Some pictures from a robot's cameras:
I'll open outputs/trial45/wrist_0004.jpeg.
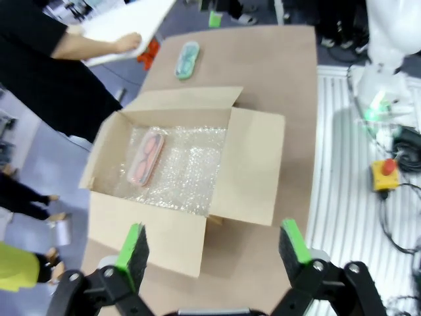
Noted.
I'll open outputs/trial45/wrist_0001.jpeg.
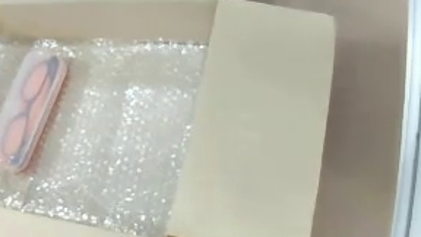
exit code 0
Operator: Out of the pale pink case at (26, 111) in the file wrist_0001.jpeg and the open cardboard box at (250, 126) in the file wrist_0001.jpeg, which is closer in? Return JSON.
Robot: {"result": "open cardboard box"}
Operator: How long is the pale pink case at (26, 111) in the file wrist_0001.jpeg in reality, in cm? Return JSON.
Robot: {"result_cm": 16}
